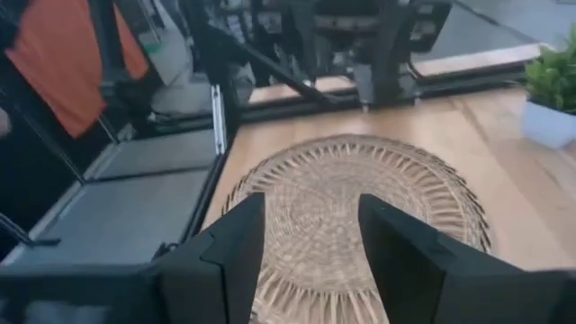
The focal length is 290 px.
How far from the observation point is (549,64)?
39.8cm

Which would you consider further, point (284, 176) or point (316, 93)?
point (316, 93)

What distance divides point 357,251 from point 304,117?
0.383m

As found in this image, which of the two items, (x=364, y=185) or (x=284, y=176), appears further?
(x=284, y=176)

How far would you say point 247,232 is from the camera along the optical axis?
0.075 meters

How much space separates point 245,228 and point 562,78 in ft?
1.663

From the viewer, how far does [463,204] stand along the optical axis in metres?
0.400

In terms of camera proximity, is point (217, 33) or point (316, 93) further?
point (316, 93)

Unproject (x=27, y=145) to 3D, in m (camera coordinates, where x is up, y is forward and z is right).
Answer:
(0.099, 1.811, -1.622)

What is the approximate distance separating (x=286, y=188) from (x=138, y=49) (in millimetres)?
3375

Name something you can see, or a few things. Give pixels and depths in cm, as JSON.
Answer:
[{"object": "mat", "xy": [315, 202], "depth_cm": 46.1}]

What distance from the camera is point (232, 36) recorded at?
59.7cm

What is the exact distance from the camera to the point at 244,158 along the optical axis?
610 mm

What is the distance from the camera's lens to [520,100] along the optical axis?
56.1 cm

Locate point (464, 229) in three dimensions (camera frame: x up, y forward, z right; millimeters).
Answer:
(-87, 372, 229)

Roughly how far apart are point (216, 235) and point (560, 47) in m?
0.537

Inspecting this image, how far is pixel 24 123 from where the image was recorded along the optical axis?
1.804m

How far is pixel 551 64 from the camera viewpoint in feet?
1.298
